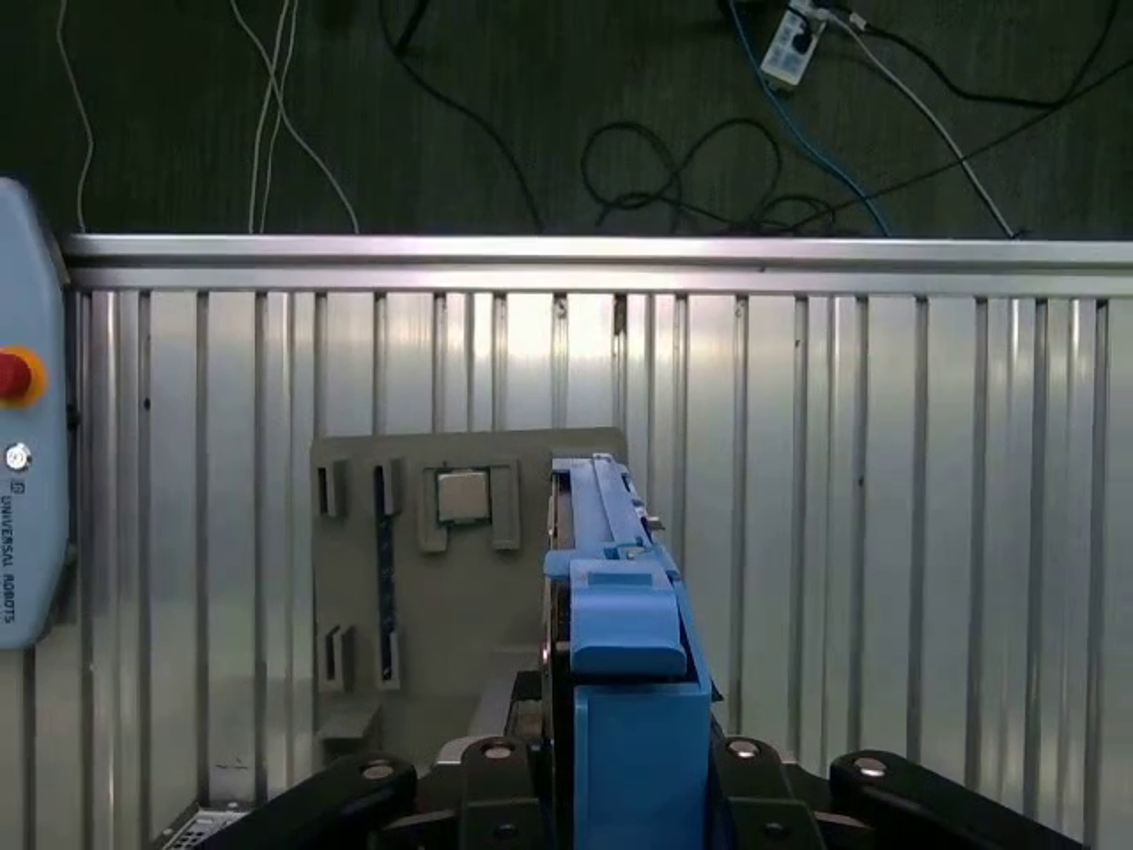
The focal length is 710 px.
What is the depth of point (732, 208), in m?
1.300
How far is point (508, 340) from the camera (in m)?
0.467
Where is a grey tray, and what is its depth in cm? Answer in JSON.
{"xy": [356, 532], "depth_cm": 46.0}
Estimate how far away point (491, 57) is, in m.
1.291
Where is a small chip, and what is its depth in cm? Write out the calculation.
Location: (464, 496)
Edges: (463, 470), (463, 523)
Size in pixels = 523 - 470 = 53 px
Actual size ~ 3.4 cm
Depth = focal length * actual size / size in pixels = 710 * 3.4 / 53 = 45.5 cm
